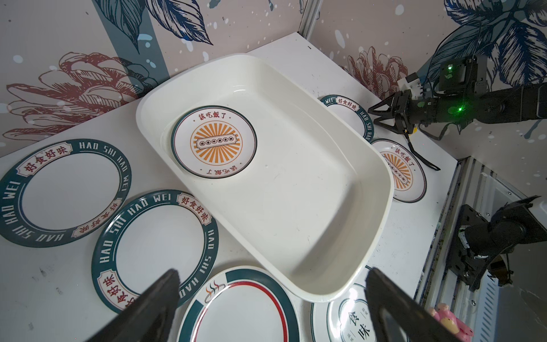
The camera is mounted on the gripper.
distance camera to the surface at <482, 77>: 38.4cm
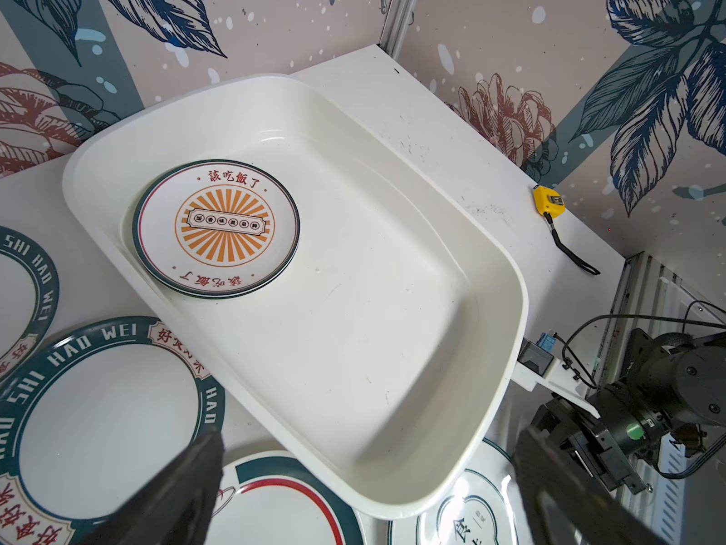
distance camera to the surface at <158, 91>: 43.7cm
